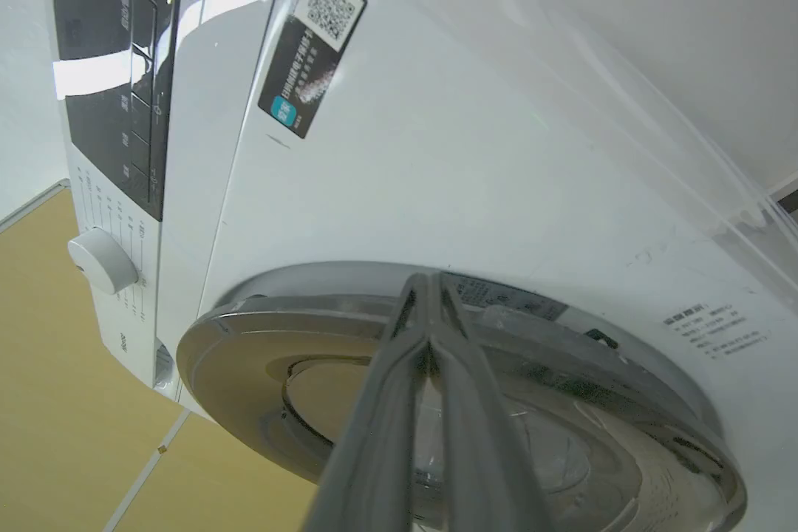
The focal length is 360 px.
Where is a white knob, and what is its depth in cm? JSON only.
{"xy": [102, 261], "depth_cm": 32.1}
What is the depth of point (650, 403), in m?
0.186
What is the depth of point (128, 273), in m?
0.331
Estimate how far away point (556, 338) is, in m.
0.195
